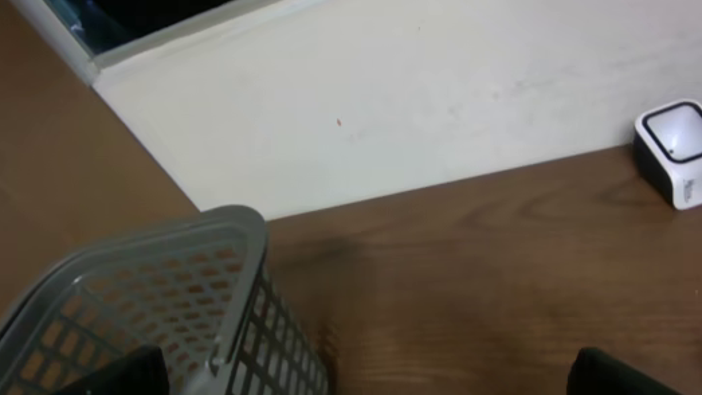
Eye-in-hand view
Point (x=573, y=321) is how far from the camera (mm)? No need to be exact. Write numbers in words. Five hundred three millimetres.
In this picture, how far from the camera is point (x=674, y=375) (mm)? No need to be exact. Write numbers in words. Four hundred twenty-seven millimetres.
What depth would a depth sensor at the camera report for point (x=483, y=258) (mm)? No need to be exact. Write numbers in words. Six hundred thirteen millimetres.
